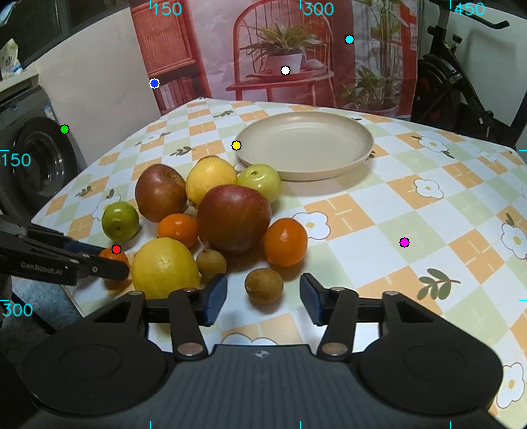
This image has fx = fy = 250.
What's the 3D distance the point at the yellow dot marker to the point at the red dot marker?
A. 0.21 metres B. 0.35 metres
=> A. 0.21 metres
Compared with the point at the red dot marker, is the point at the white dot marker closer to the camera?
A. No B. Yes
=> A. No
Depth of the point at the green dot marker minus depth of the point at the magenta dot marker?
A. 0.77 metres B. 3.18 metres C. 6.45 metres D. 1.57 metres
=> A. 0.77 metres
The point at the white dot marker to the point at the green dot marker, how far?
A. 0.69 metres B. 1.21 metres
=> B. 1.21 metres
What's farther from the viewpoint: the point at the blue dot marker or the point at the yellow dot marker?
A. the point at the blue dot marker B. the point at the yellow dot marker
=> A. the point at the blue dot marker
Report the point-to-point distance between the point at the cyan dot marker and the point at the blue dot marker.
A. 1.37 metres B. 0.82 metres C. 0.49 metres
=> B. 0.82 metres
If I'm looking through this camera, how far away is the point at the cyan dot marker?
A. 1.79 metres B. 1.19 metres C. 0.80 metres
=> C. 0.80 metres
